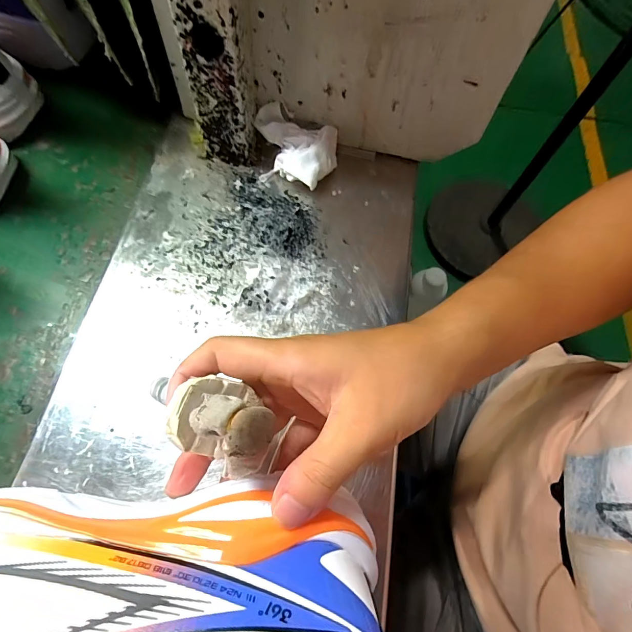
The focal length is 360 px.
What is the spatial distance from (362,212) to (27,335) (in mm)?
289

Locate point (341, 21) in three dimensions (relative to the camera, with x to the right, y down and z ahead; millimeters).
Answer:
(18, -201, 268)

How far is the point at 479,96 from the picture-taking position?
0.983 feet

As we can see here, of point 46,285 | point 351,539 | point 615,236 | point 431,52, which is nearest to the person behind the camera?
point 351,539

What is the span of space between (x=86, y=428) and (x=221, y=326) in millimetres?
110

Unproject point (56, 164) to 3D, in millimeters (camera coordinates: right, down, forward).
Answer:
(-241, -140, 358)

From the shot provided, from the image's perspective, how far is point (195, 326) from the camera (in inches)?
10.76

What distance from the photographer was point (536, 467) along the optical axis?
276mm

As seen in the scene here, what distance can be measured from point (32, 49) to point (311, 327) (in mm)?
400

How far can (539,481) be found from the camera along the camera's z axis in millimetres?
271

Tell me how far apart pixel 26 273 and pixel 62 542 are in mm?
250

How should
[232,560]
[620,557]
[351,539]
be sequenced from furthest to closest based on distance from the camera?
[620,557] > [351,539] > [232,560]

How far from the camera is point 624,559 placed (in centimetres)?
17.9

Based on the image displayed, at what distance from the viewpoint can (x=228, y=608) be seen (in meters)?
0.125

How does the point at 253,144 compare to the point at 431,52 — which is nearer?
the point at 431,52

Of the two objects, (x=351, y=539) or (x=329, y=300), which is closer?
(x=351, y=539)

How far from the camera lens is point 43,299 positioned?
303mm

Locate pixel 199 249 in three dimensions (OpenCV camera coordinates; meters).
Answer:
(-0.093, -0.052, 0.300)

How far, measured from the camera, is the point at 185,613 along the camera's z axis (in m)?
0.124

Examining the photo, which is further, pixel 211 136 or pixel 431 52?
pixel 211 136

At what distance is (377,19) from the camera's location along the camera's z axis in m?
0.264

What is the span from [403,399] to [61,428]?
0.221 meters

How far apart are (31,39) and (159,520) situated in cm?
46.5
